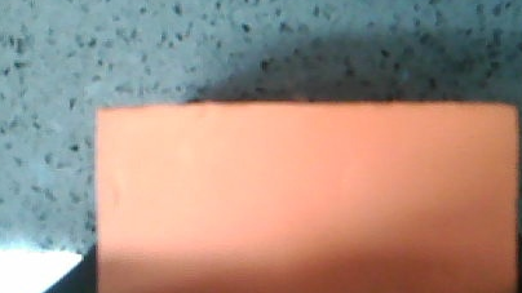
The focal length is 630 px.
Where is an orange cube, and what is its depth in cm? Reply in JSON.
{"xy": [306, 239], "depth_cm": 8.7}
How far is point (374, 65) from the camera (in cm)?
15.1
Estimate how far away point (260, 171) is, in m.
0.088
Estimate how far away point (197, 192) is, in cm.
8.8
